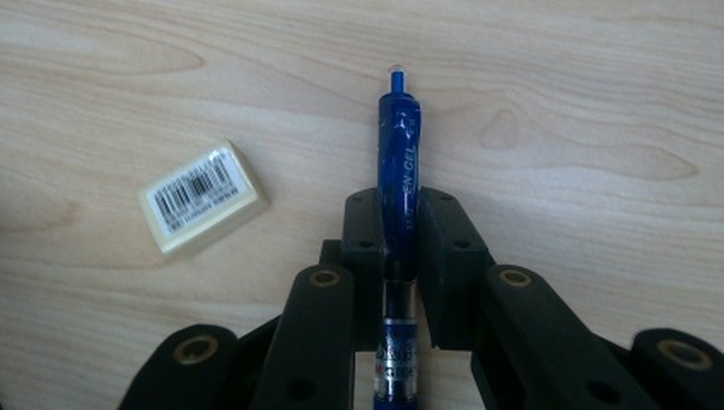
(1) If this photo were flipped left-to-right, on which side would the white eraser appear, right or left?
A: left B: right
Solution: B
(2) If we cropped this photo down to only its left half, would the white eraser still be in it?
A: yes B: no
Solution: A
